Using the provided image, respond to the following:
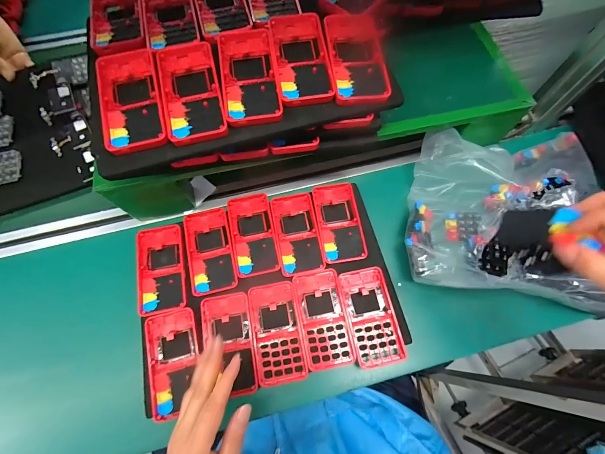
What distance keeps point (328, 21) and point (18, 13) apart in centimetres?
82.8

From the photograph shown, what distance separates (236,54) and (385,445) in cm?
51.4

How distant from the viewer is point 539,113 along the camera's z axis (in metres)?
0.48

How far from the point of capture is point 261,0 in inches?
15.32

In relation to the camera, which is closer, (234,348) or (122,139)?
(122,139)

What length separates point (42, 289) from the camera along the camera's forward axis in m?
0.78

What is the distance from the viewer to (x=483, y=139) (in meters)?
0.47

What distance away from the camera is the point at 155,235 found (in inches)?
17.23

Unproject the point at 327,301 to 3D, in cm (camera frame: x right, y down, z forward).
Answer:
(3.4, 10.3, 40.5)

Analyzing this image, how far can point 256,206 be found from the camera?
0.45m

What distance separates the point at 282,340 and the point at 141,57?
0.39 meters

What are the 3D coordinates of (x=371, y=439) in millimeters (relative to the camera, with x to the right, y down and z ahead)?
(87, 268, 371)

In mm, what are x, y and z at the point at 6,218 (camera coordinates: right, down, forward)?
(-492, -14, 490)

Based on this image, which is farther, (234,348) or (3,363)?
(3,363)

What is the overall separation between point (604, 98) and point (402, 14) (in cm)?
36.1

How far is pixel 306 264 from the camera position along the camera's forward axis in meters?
0.42

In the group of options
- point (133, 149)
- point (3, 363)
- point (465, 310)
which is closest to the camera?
point (133, 149)

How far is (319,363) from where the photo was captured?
37.6cm

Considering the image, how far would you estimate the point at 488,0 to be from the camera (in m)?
0.46

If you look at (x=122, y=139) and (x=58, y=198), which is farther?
(x=58, y=198)

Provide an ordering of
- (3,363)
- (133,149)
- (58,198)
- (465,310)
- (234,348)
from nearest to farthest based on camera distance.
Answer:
(133,149)
(234,348)
(465,310)
(58,198)
(3,363)

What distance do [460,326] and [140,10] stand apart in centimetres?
62.0

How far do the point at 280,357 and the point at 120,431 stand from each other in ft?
3.53
